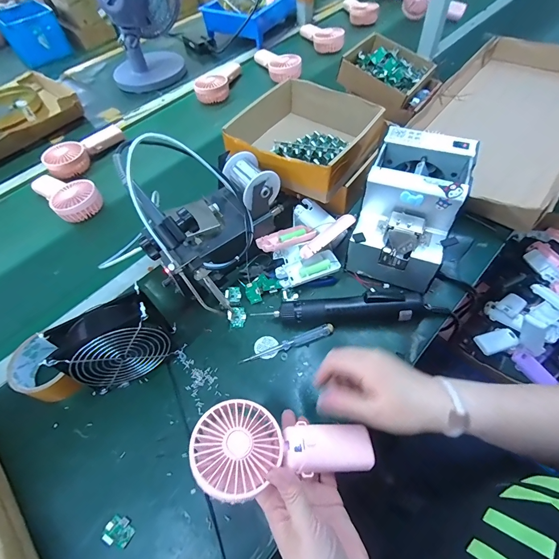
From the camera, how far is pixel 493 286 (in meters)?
0.811

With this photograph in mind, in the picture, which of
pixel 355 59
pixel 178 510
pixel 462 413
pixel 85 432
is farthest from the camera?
pixel 355 59

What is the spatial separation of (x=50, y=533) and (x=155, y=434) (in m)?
0.139

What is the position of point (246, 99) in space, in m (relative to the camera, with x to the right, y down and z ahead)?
(-0.090, -0.495, 0.903)

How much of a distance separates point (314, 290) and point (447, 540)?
12.81 inches

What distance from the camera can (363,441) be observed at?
13.58 inches

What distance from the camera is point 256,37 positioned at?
96.6cm

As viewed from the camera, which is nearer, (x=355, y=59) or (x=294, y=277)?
(x=294, y=277)

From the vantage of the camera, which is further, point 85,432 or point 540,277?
point 540,277

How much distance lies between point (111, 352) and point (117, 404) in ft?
0.298

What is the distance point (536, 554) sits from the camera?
214mm

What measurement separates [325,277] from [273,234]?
0.362 feet

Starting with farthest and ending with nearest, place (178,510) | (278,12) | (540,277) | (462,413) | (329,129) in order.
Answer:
(278,12), (540,277), (329,129), (178,510), (462,413)

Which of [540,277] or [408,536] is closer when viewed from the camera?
[408,536]

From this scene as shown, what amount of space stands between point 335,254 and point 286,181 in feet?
0.461

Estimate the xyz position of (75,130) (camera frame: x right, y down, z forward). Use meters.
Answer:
(-0.510, -0.371, 0.821)

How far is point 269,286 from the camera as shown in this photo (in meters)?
0.510

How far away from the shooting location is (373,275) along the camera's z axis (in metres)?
0.503

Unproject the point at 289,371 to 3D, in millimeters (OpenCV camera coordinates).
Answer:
(14, 124, 442)

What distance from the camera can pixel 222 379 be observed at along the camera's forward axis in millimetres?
448

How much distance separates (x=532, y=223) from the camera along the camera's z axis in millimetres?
517

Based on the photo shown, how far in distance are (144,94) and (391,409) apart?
0.968 m

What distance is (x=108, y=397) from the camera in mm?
447
